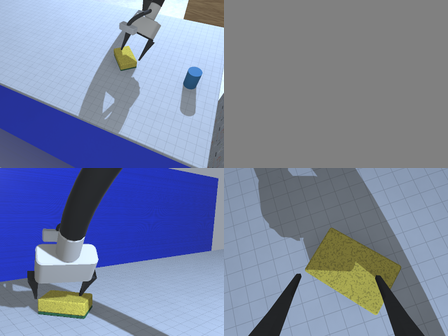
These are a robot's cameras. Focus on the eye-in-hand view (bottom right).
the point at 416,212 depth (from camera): 15.8 cm
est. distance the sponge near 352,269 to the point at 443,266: 14.8 cm
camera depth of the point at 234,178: 18.0 cm
